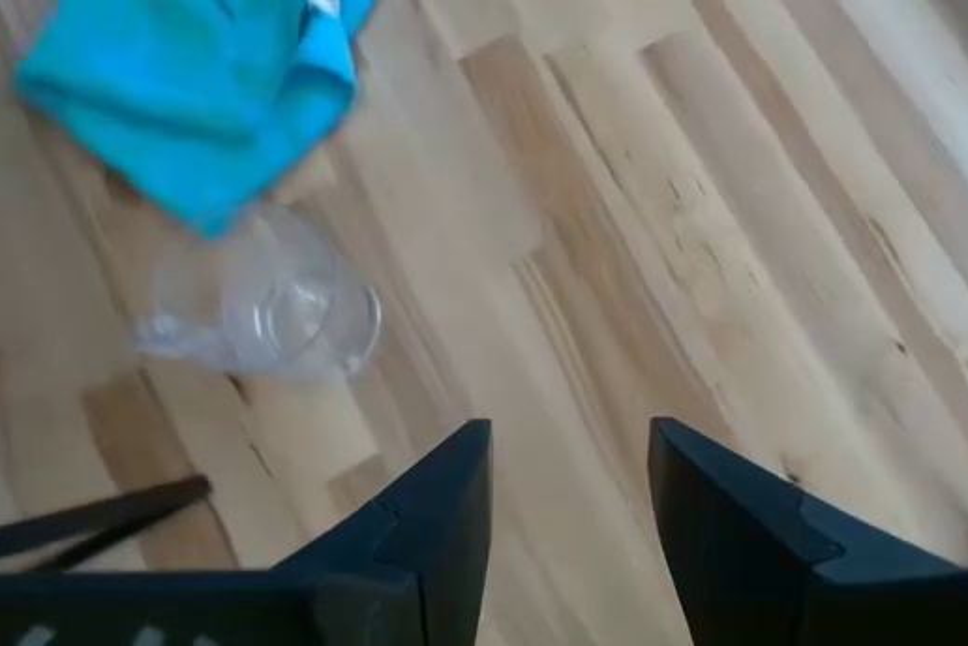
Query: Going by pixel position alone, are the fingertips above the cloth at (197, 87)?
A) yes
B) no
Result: B)
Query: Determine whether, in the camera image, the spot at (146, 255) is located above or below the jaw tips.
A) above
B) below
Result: A)
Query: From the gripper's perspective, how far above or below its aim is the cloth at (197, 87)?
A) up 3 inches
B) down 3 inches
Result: A)
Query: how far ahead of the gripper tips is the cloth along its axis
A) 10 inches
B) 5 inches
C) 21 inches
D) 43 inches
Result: A)
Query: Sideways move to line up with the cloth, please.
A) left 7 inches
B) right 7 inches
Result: A)
